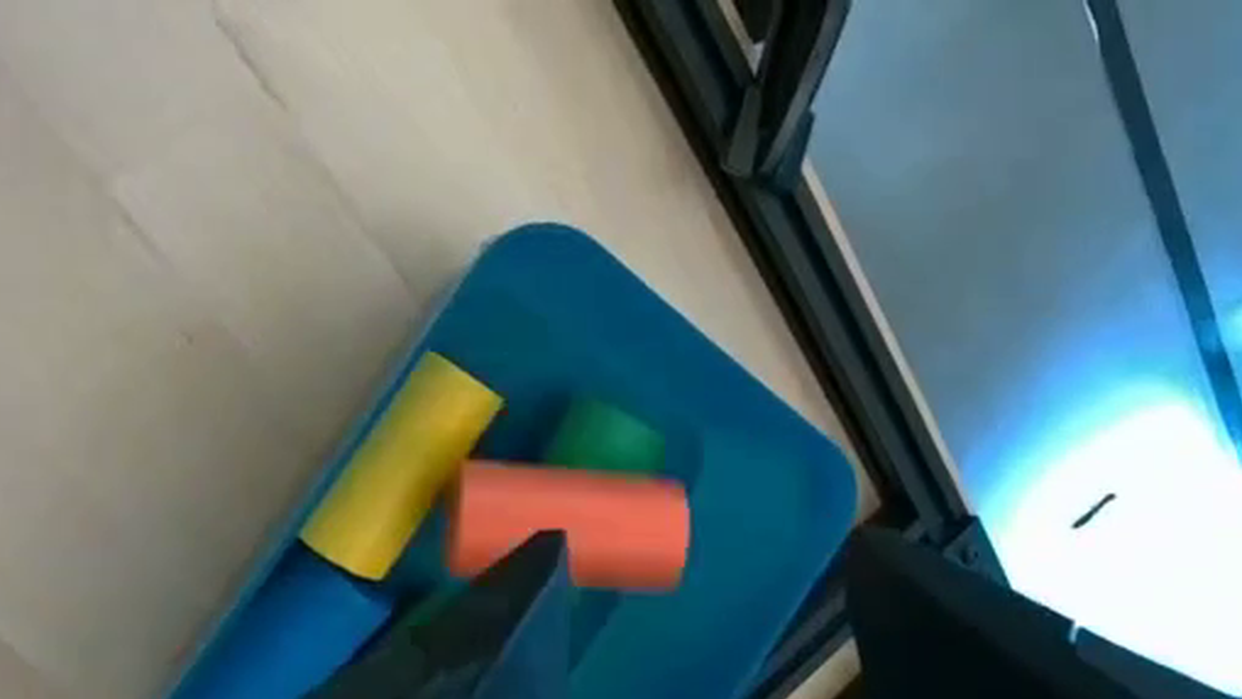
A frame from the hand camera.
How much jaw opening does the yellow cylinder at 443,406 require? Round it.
0.02 m

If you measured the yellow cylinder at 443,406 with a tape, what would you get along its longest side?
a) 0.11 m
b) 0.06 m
b)

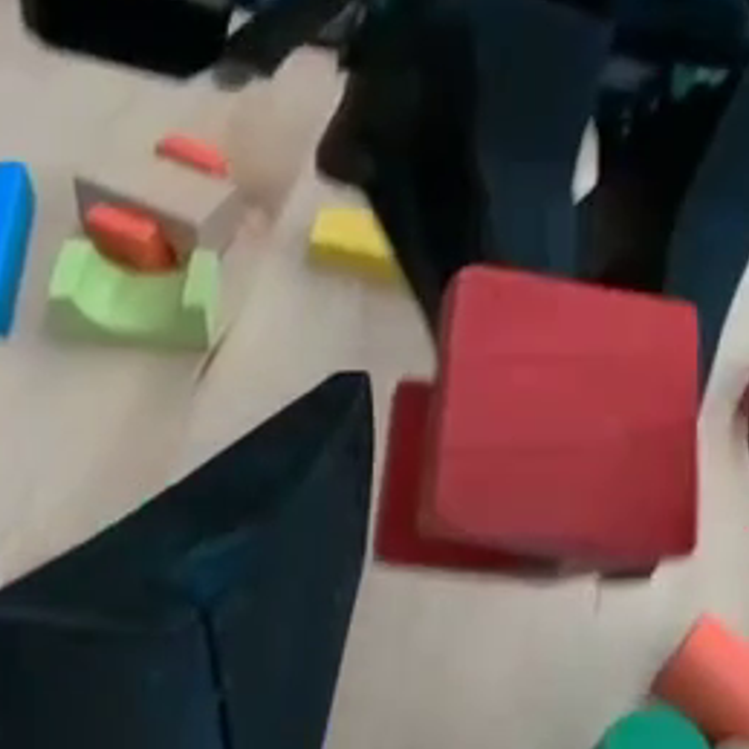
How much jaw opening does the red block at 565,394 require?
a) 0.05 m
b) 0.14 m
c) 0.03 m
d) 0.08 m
c)

